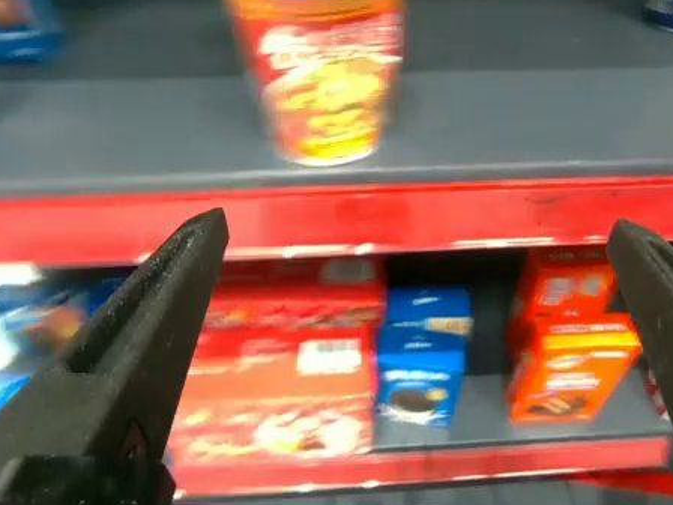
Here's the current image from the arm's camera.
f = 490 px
What is the depth value of the spot at <328, 235>? Round it.
Answer: ~30 cm
what depth is the spot at <48, 405> at
Round it.
Answer: ~8 cm
Tell me if the spot at <298, 75> is beyond 50 cm from the camera.
Answer: no
Say how much deeper the spot at <362, 274> sits than the spot at <129, 160>. Round it.
Answer: ~27 cm
Estimate how far the spot at <129, 160> lies from the spot at <90, 403> in the physical scene. Round it.
Answer: ~27 cm
Taking depth into account, what's the distance between the spot at <298, 75> and the spot at <473, 232>? Round it.
Answer: ~13 cm
Would you say the spot at <473, 232> sits under 40 cm away from the camera?
Answer: yes
what's the real distance the spot at <362, 274> to the spot at <48, 405>
Round it.
Answer: ~52 cm
